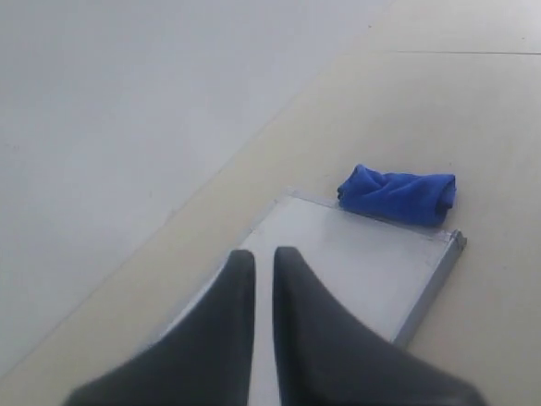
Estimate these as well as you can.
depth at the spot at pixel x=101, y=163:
66.8 centimeters
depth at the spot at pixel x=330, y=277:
60.0 centimeters
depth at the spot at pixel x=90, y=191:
67.0 centimeters
